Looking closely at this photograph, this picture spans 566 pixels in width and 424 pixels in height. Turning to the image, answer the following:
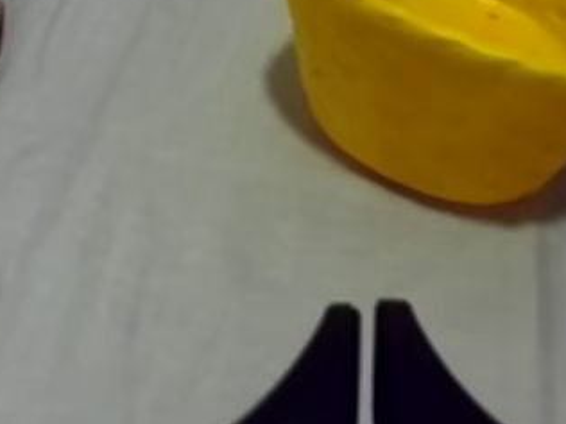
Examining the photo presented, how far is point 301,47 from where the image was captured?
316mm

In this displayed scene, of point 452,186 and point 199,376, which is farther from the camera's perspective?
point 452,186

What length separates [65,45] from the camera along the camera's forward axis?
1.243ft

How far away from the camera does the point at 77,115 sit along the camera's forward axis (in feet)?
1.138

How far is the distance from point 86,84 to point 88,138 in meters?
0.040

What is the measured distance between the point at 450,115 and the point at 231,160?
11.2 cm

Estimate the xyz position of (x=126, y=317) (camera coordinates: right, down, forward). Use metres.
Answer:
(-0.065, 0.043, 0.282)

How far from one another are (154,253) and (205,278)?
0.084ft

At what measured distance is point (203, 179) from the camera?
1.084ft

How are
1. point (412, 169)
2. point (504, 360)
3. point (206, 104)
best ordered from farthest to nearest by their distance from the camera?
1. point (206, 104)
2. point (412, 169)
3. point (504, 360)

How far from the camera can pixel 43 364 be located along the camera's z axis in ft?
0.870

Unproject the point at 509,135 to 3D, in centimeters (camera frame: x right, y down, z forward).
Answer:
(9.3, -3.2, 27.5)

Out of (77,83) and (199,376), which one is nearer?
(199,376)

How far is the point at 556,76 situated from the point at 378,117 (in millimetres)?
86

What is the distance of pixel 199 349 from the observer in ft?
0.909

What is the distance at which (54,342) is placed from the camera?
10.69 inches

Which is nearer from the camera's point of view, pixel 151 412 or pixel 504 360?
pixel 151 412

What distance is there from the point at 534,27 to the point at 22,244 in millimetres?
336

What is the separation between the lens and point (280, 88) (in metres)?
0.373

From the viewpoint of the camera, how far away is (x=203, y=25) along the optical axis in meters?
0.399

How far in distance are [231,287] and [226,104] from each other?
110mm

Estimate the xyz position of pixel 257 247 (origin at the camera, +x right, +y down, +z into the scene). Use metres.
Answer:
(-0.011, 0.016, 0.309)

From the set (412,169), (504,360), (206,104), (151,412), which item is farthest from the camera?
(206,104)
